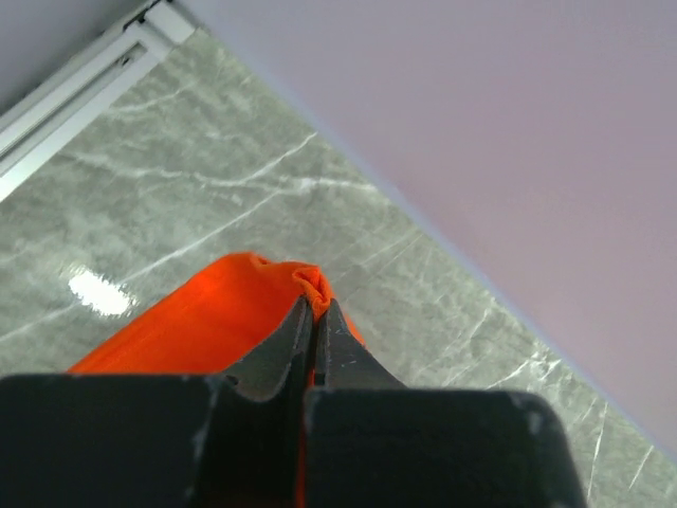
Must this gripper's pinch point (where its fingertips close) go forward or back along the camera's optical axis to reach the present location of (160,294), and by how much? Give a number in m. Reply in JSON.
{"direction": "forward", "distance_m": 0.118}

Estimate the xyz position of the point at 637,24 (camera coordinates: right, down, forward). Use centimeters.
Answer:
(12.2, -9.4, 16.6)

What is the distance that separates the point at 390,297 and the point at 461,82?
0.174 metres

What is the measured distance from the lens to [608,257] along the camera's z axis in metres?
0.276

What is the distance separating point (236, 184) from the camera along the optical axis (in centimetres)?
30.0

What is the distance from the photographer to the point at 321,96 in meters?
0.311

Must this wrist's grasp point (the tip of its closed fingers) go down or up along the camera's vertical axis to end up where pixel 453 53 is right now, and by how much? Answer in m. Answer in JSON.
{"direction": "up", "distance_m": 0.127}

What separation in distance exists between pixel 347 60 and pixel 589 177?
0.164 m

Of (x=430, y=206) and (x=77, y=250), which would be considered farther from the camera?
(x=430, y=206)

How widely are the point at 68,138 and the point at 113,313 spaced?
0.114 metres

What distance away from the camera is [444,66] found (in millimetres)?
231

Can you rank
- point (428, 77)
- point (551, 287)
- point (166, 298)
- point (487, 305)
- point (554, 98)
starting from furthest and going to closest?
point (487, 305) → point (551, 287) → point (166, 298) → point (428, 77) → point (554, 98)

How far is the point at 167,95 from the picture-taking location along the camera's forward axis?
11.32 inches

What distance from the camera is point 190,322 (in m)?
0.262

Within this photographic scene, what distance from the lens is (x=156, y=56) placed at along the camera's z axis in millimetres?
290

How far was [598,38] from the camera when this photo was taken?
17.8 centimetres

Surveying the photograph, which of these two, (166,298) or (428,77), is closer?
(428,77)

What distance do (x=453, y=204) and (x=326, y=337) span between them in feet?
0.821

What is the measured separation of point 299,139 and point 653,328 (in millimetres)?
306

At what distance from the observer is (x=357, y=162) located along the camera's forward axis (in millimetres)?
345

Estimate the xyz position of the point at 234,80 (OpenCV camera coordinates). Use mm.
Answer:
(-77, -132, 310)

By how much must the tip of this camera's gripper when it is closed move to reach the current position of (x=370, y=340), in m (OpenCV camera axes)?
(0.033, 0.049, 0.180)

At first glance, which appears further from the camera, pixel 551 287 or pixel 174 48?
pixel 551 287

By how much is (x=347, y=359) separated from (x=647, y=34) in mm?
185

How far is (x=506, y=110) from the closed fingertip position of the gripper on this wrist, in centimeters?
16.4

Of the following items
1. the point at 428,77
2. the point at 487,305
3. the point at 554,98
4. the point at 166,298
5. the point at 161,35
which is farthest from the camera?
the point at 487,305

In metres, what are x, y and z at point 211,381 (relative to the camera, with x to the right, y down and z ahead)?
(-0.011, 0.011, 0.036)
